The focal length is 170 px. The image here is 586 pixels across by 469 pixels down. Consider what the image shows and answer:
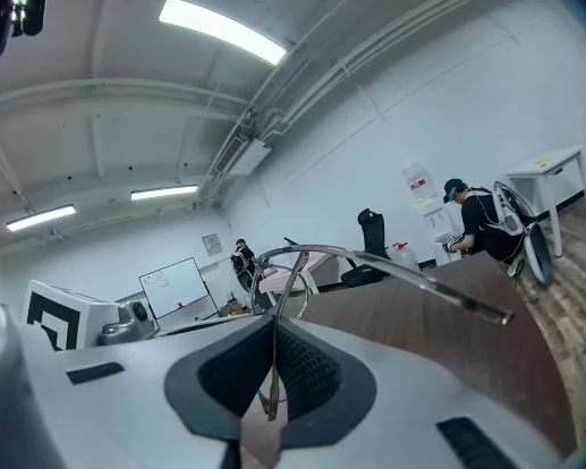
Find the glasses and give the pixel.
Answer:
[409,274]

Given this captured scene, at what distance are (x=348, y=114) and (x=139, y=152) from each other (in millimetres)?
3352

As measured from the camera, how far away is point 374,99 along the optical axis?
1924 mm

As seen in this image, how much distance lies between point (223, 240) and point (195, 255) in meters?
0.887

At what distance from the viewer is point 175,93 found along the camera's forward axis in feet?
5.267

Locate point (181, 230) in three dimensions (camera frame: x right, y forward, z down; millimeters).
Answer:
(-2775, 3800, -109)

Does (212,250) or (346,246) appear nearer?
(346,246)

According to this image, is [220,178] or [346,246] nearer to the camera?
[346,246]

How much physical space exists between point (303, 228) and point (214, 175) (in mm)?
2331

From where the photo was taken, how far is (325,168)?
2642 mm

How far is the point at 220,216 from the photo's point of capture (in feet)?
15.228

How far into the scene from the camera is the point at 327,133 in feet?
8.142

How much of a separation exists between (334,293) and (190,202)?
13.934ft

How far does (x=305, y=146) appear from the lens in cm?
277.3

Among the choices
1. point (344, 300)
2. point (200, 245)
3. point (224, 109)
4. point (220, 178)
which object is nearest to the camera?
point (344, 300)

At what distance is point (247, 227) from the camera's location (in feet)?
13.778

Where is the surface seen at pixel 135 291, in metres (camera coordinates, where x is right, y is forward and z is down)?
(-3.326, 2.694, 1.223)

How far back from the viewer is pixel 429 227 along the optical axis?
1.775 meters
